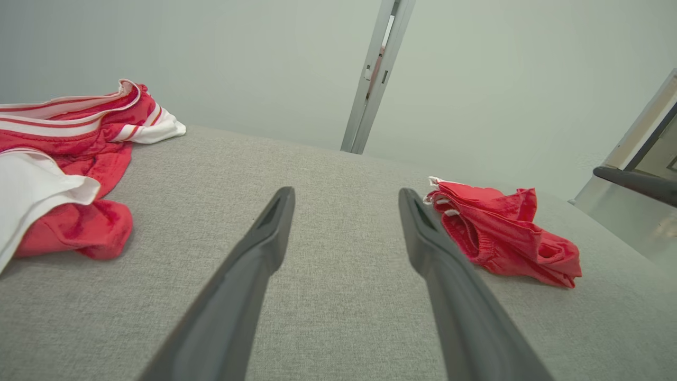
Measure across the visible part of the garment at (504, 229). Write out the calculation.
True span ≈ 9.2 cm
Opposite edges: (496, 273), (511, 194)
Span in pixels = √((511 − 496)² + (273 − 194)²) = 80 px
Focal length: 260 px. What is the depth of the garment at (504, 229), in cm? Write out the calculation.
Depth = focal length × true span / span in pixels = 260 × 9.2 / 80 = 29.9 cm
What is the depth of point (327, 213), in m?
0.305
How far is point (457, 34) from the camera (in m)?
0.686
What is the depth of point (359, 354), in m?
0.189
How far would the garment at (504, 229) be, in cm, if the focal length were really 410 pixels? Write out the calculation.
Depth = focal length × true span / span in pixels = 410 × 9.2 / 80 = 47.1 cm
